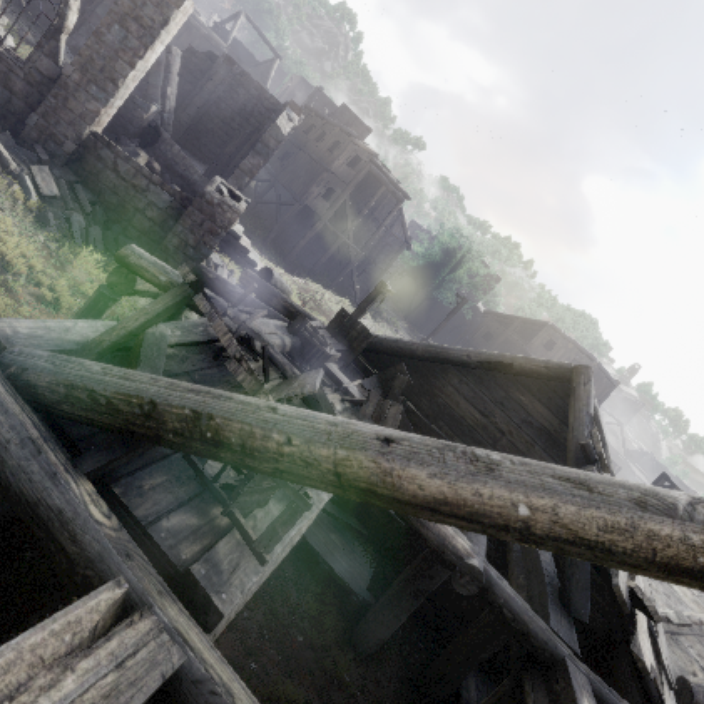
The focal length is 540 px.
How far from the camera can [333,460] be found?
10.3 feet

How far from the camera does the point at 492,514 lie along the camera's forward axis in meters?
2.91

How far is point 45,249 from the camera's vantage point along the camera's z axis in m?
12.0

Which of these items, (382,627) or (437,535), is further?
(382,627)

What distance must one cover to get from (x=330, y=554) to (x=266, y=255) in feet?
84.3

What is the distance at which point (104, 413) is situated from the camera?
3.51m

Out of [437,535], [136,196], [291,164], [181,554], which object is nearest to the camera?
[181,554]

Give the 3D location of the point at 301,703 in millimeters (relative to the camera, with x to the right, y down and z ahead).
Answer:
(-771, 5145, 8665)

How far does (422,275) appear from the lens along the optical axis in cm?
5596

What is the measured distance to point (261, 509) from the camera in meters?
4.87

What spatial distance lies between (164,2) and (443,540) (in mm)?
14384

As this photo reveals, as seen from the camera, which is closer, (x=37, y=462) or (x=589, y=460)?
(x=37, y=462)

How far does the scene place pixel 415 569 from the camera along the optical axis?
10.2 m

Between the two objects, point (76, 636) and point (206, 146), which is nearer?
point (76, 636)

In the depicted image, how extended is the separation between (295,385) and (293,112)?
65.7ft

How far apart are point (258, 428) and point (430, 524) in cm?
526

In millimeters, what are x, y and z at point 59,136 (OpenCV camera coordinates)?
(-8133, -5996, 13940)

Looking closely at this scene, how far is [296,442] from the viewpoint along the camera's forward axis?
10.5ft

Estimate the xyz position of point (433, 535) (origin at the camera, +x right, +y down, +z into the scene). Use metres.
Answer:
(1.12, 2.49, 7.85)

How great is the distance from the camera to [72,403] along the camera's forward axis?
3.57 metres

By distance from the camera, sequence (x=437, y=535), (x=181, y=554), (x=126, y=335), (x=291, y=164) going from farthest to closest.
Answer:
1. (x=291, y=164)
2. (x=437, y=535)
3. (x=126, y=335)
4. (x=181, y=554)

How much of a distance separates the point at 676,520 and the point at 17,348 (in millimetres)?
4249

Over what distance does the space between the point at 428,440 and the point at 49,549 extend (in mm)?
2423
